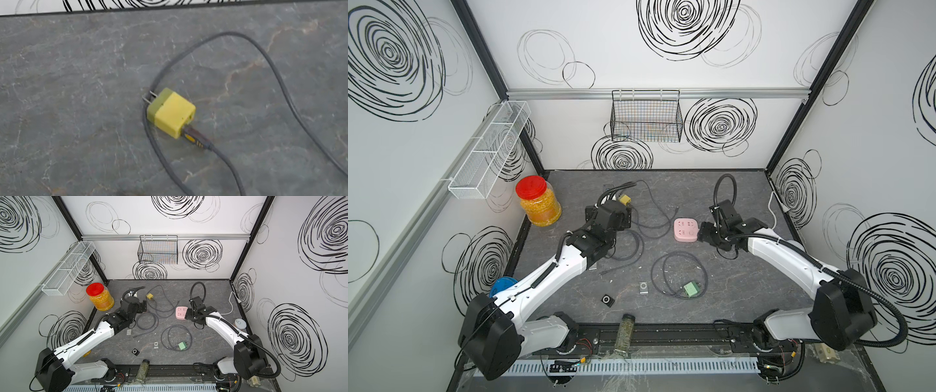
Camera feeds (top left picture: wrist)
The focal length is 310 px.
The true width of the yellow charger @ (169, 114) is 49 millimeters.
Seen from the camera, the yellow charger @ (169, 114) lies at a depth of 365 millimeters.
